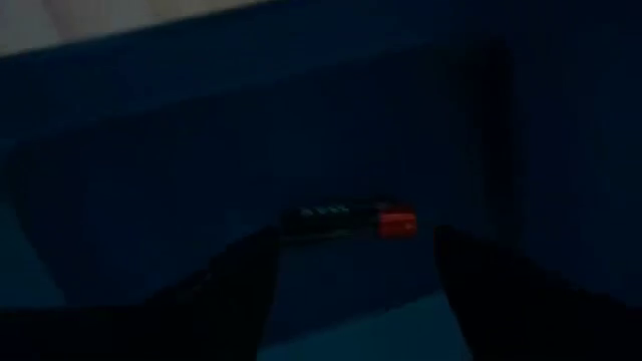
A ruler laid along the black-and-red battery located at (337,220) would read about 0.05 metres.
